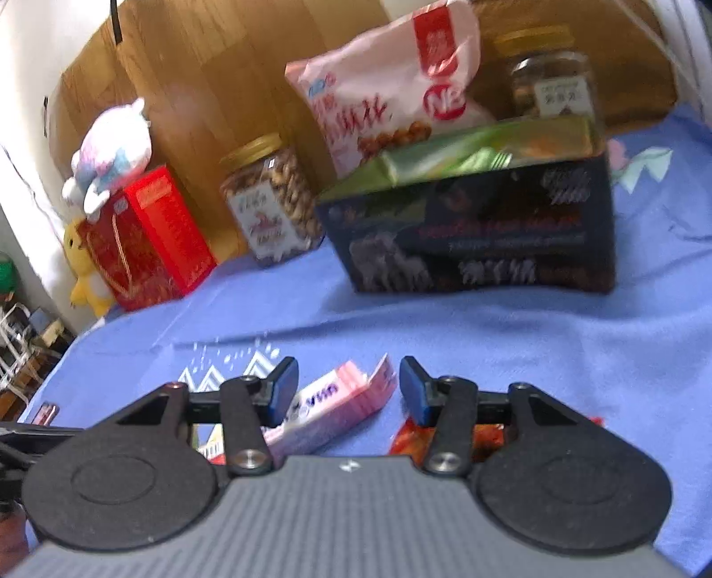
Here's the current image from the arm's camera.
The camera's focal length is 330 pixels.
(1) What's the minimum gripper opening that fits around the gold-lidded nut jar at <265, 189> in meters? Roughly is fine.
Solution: 0.10 m
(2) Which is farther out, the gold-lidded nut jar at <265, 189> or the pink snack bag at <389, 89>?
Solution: The gold-lidded nut jar
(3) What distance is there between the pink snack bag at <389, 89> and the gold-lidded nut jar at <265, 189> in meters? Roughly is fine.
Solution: 0.18 m
